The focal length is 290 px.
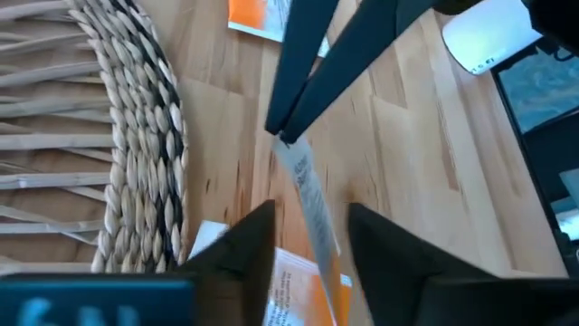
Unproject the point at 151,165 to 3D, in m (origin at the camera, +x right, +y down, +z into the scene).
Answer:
(-0.057, 0.000, 0.120)

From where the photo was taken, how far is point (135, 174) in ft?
0.38

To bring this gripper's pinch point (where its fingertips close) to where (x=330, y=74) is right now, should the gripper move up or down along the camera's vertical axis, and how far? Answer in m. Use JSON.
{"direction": "up", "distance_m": 0.042}

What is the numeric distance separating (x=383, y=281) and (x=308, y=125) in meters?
0.05

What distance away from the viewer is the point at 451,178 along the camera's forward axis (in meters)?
0.23

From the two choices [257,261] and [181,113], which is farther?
[181,113]

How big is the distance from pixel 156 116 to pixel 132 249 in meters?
0.06

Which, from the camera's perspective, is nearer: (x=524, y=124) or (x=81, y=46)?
(x=81, y=46)

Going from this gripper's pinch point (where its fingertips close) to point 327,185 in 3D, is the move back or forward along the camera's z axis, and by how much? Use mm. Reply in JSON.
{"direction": "forward", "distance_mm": 58}

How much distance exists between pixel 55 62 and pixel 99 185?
56mm

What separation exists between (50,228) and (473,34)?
0.39 meters

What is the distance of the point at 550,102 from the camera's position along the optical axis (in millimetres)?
1687

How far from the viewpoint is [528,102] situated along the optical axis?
179.0cm

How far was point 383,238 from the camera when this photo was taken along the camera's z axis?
7.7cm

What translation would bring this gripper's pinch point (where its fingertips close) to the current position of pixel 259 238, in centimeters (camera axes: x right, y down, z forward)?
(-1.8, -0.1, -3.6)

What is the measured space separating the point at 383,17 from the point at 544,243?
31.0 cm

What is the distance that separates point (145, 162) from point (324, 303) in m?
0.10

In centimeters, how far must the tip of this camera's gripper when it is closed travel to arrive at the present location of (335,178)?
6.6

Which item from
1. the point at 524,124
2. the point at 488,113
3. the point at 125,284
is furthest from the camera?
the point at 524,124

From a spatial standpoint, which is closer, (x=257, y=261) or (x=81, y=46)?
(x=257, y=261)

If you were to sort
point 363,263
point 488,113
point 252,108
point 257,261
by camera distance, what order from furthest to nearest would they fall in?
point 488,113
point 252,108
point 363,263
point 257,261

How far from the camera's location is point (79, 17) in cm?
12.9

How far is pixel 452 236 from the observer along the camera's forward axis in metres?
0.21

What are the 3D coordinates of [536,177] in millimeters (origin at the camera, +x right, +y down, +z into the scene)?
(268, 12, 317)

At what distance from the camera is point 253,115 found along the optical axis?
0.16 m

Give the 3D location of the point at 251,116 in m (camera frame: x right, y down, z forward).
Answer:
(-0.022, -0.027, 0.160)

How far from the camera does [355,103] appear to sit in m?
0.21
